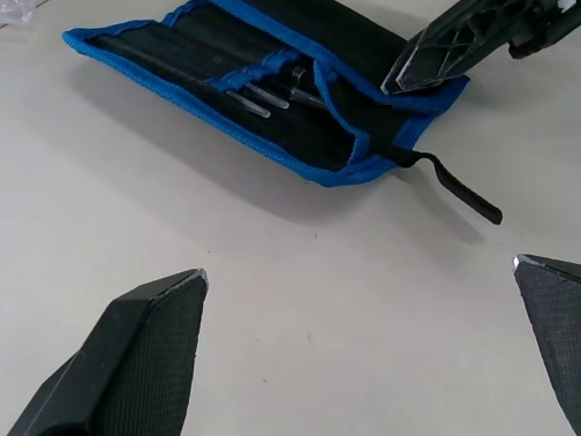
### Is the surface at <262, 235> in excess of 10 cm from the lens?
Yes.

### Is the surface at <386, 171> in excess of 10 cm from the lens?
Yes.

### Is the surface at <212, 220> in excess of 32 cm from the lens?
No.

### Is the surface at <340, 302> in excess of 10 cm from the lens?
Yes.

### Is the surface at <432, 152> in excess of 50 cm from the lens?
No.

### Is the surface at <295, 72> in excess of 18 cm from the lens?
Yes.

